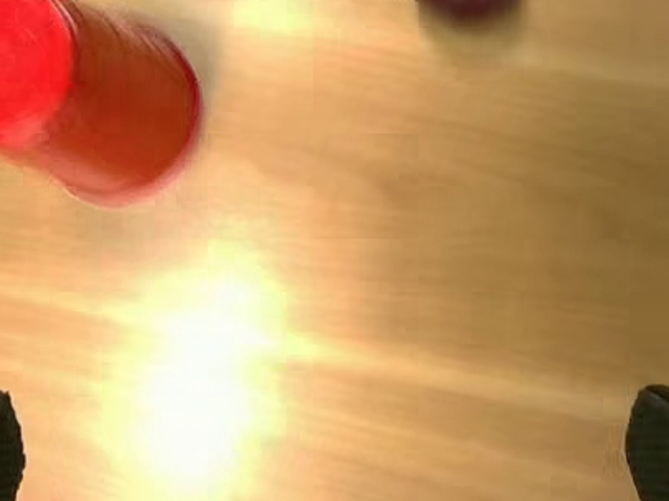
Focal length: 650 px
Question: Would you say the spot at (78, 50) or the spot at (378, 170) is farther from the camera?
Answer: the spot at (378, 170)

Question: Give the 3D distance separating the spot at (592, 280) and the spot at (465, 107). Write numbers in words.
Answer: eleven centimetres

Question: How far is the spot at (122, 416) away from the spot at (378, 170)? Write numbers in words.
Answer: eighteen centimetres

Question: Looking at this photo, what's the depth of the spot at (491, 68)? Write numbers in words.
Answer: thirty-two centimetres

Question: Depth to the spot at (465, 107), please. Write numbers in words.
Answer: thirty-two centimetres

Question: How far does the camera sit from the spot at (592, 280)? Write numbers in words.
Answer: thirty-two centimetres

Question: Depth of the spot at (122, 416) from the viewer? Write numbers in words.
Answer: thirty-four centimetres

Question: Please compute the straight-line distance between the spot at (491, 68) and the spot at (78, 50). Write numbers in words.
Answer: twenty centimetres

